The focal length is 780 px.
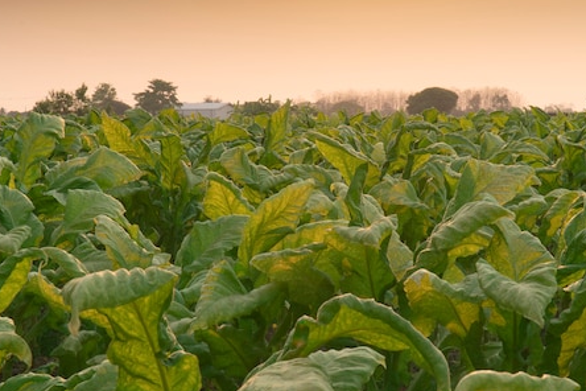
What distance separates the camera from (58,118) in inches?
150

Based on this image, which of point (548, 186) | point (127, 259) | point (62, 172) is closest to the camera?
point (127, 259)

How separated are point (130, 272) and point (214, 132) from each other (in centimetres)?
411

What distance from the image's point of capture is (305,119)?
1115 centimetres

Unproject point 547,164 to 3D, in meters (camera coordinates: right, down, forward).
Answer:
(1.68, -0.20, 5.09)

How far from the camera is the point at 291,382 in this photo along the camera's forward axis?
1.15 metres

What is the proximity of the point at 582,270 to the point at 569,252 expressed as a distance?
8 cm

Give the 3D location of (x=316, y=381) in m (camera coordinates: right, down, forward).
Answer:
(0.03, 0.27, 1.13)

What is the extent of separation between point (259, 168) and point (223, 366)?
1.50 metres

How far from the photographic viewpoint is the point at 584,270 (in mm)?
2155

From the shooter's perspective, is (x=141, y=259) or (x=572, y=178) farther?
(x=572, y=178)

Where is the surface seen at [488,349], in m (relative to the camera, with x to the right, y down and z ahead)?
(0.56, 0.44, 2.19)

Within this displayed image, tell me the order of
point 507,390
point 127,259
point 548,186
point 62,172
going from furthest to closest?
point 548,186 > point 62,172 > point 127,259 > point 507,390

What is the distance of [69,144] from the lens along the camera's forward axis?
19.0 feet

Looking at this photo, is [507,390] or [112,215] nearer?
[507,390]

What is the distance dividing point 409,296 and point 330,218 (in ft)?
1.83

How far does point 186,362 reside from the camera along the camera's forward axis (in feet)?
4.72

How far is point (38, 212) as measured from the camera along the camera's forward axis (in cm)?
339

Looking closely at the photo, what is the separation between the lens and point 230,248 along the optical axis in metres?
2.41

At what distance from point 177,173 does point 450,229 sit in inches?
106

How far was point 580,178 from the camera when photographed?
4734mm

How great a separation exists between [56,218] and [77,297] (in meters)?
2.26

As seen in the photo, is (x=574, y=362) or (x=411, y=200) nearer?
(x=574, y=362)
